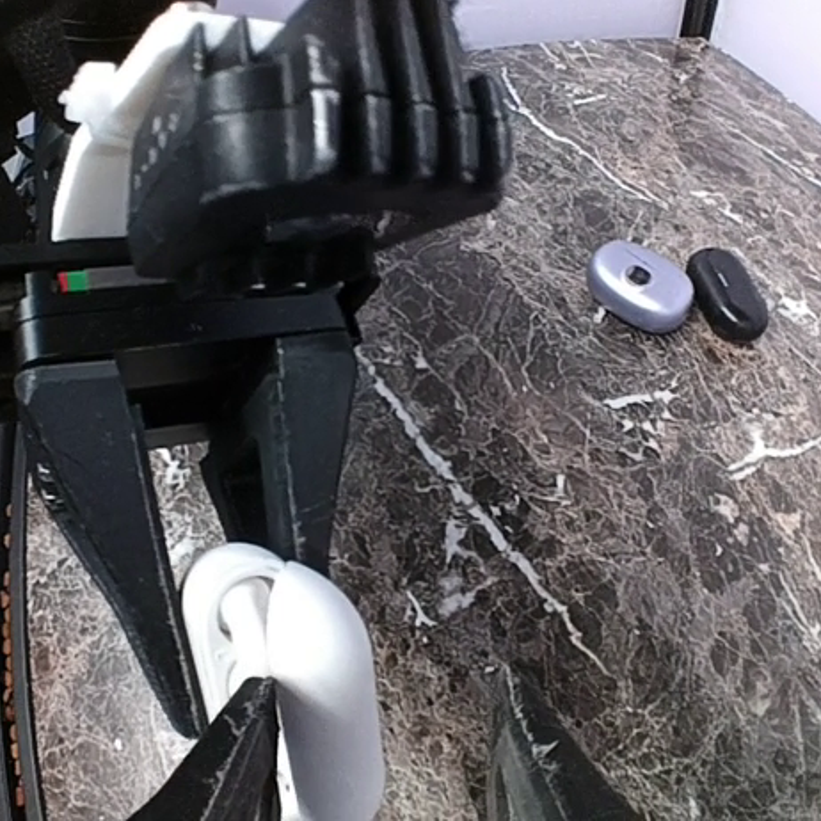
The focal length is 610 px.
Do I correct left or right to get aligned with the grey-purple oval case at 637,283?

The grey-purple oval case at 637,283? right.

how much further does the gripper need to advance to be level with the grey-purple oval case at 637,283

24.5cm forward.

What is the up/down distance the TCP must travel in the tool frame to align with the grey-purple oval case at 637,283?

That's 0.9cm up, gripper frame.

